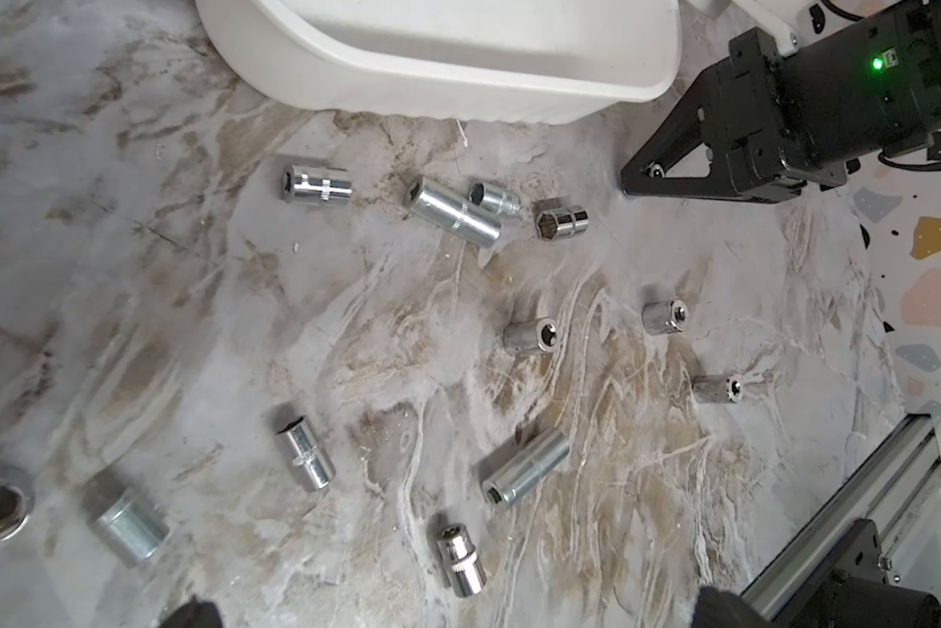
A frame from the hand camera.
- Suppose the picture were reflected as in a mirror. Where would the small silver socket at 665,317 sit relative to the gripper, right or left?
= left
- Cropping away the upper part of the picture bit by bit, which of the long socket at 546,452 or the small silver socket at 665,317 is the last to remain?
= the long socket
